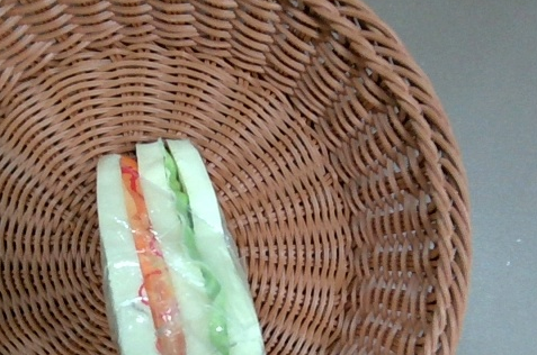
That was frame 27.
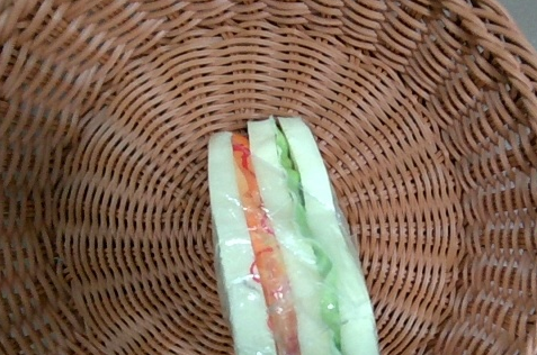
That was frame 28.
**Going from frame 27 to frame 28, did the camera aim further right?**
No.

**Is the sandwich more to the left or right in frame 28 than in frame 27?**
Right.

